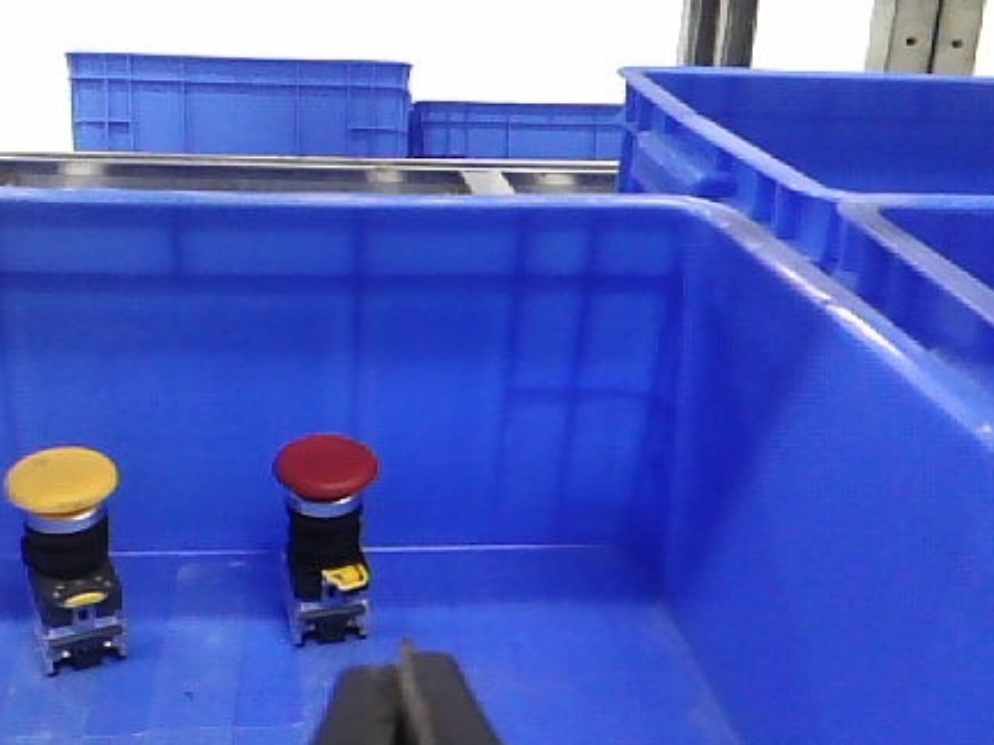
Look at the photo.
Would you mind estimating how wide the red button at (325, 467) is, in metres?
The red button at (325, 467): about 0.037 m.
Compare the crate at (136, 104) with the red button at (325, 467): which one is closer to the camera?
Pretty sure it's the red button.
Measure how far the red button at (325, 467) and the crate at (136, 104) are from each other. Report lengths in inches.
That's roughly 33.5 in.
